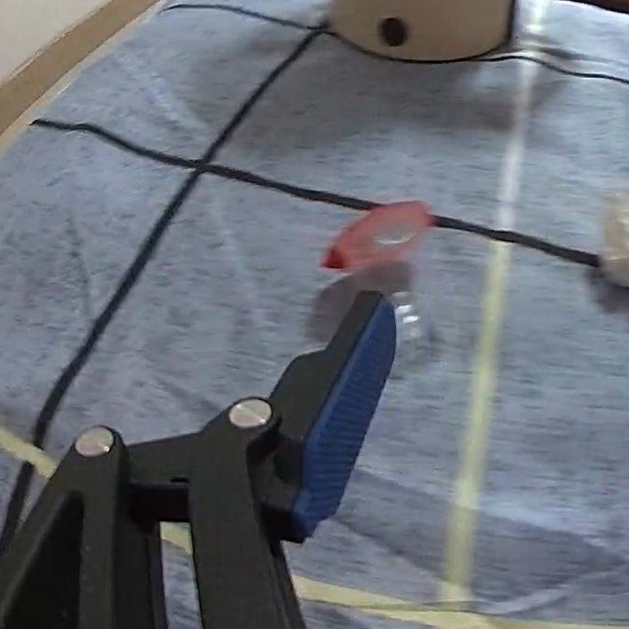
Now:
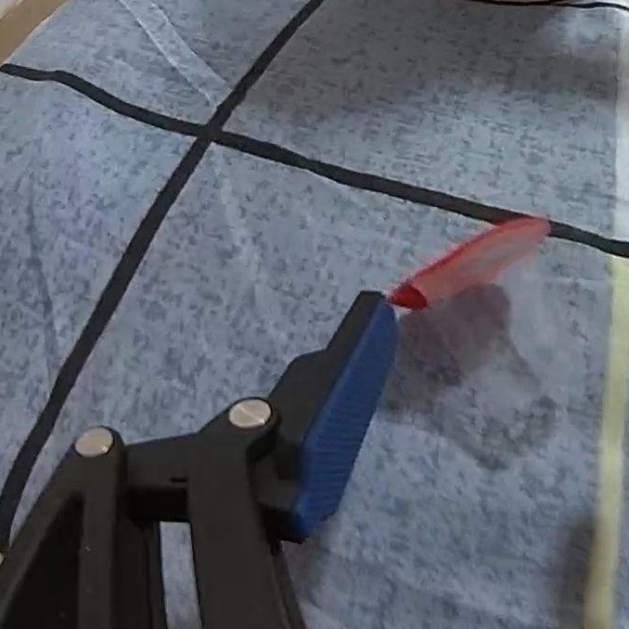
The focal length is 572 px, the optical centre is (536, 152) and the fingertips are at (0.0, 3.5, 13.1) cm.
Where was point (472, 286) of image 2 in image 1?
[385, 261]
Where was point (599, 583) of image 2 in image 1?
[469, 466]
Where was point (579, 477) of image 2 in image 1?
[457, 390]
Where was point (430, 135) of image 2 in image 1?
[363, 163]
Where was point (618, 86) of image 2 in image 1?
[512, 120]
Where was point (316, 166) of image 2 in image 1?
[279, 186]
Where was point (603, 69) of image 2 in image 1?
[501, 108]
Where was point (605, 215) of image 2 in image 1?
[490, 213]
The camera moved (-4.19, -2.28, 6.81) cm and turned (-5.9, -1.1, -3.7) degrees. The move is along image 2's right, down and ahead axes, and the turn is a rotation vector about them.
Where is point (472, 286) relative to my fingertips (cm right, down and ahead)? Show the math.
In image 1: (385, 261)
Lens distortion: small
Without the rotation = (385, 261) rotated by (5.9, 1.1, 3.7) degrees = (394, 191)
Shift in y = 191 − 286 = -95 px
Pixels from centre = 191 − 152 = 39 px
Depth = (focal length × move down − pixels from centre × move ahead) ÷ shift = (572 × (-2.28) − 39 × 6.81) ÷ (-95) = (-1304.16 − 265.59) ÷ (-95) = -1569.75 ÷ (-95) = 16.5 cm
Right of the camera = (x − centre x) × depth ÷ focal length = (472 − 536) × 16.5 ÷ 572 = -1.8 cm
Down from the camera = (y − centre y) × depth ÷ focal length = (286 − 152) × 16.5 ÷ 572 = 3.9 cm
From the fingertips = (right, down, depth) − fingertips = (-1.8, 3.9, 16.5) − (0.0, 3.5, 13.1) = (-1.8, 0.4, 3.4) cm
Between the fingers? no
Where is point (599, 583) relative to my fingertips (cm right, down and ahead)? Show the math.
In image 1: (469, 466)
Lens distortion: too large to triangulate
Depth by eye ≈ 11.3 cm
Right of the camera ≈ 1.6 cm
Down from the camera ≈ 10.8 cm
From the fingertips = (right, down, depth) − fingertips = (1.6, 10.8, 11.3) − (0.0, 3.5, 13.1) = (1.6, 7.3, -1.8) cm
Between the fingers? no
